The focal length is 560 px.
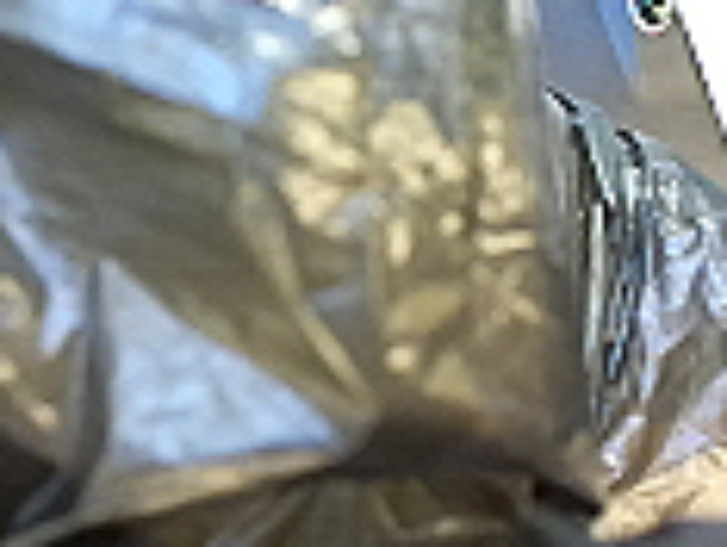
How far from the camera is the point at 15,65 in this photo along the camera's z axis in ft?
0.30

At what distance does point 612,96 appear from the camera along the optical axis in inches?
21.17

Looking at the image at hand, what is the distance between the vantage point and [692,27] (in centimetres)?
58.9

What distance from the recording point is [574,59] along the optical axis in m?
0.53

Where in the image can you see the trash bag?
[220, 270]

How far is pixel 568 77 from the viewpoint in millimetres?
524

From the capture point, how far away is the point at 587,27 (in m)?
0.54

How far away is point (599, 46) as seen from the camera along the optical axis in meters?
0.54

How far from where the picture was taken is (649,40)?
56.4cm
